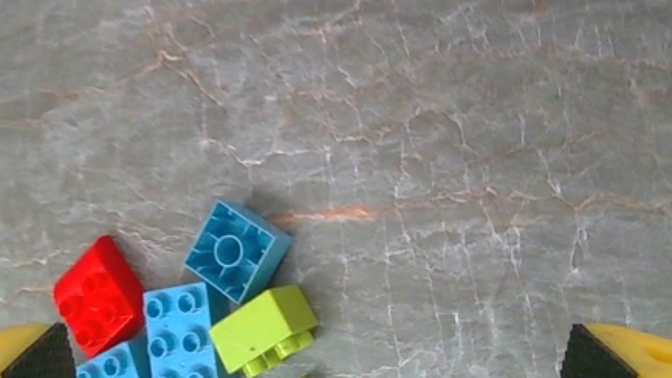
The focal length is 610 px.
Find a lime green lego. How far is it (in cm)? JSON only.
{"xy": [268, 329], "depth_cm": 23.2}
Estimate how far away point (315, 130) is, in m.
0.27
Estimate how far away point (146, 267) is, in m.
0.29
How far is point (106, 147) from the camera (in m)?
0.31
